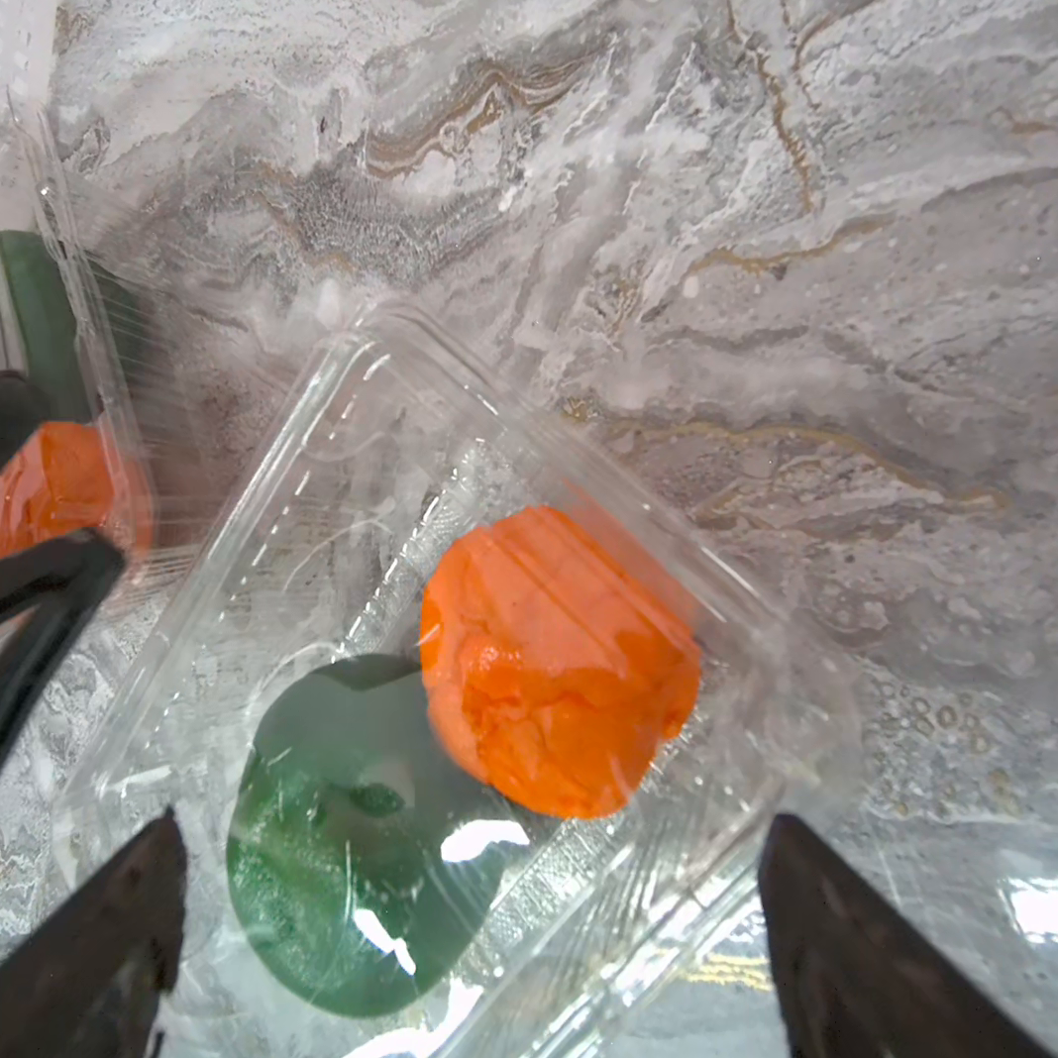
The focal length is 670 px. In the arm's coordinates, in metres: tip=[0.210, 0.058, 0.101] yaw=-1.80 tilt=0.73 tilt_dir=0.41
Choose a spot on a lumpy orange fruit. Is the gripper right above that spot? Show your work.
Lumpy orange fruit: pixel (557, 654)
Where the gripper would land: (567, 770)
Error right in the image: about -0.002 m
Error up in the image: about 0.021 m
Image right, in the arm's axes = (cos(yaw), sin(yaw)) = (cos(-1.80), sin(-1.80)) = (-0.227, -0.974)
Image up, in the arm's axes = (-sin(yaw), cos(yaw)) = (0.974, -0.227)
Move = error right * image right + error up * image up = -0.002 * (-0.227, -0.974) + 0.021 * (0.974, -0.227) = (0.021, -0.003) m
Goal = tip + move = (0.210, 0.058) + (0.021, -0.003) = (0.231, 0.055) m
Length of the move = sqrt(0.021^2 + (-0.003)^2) = 0.021 m
Lined up (within 0.02 m)? 0.021 >= 0.02, so no
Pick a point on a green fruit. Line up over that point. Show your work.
Green fruit: pixel (372, 844)
Where the gripper would land: (567, 770)
Error right in the image: about -0.040 m
Error up in the image: about -0.018 m
Image right, in the arm's axes = (cos(yaw), sin(yaw)) = (cos(-1.80), sin(-1.80)) = (-0.227, -0.974)
Image up, in the arm's axes = (-sin(yaw), cos(yaw)) = (0.974, -0.227)
Move = error right * image right + error up * image up = -0.040 * (-0.227, -0.974) + (-0.018) * (0.974, -0.227) = (-0.008, 0.043) m
Goal = tip + move = (0.210, 0.058) + (-0.008, 0.043) = (0.202, 0.101) m
Length of the move = sqrt((-0.008)^2 + 0.043^2) = 0.044 m
Lined up before the move (within 0.02 m)? 0.044 >= 0.02, so no
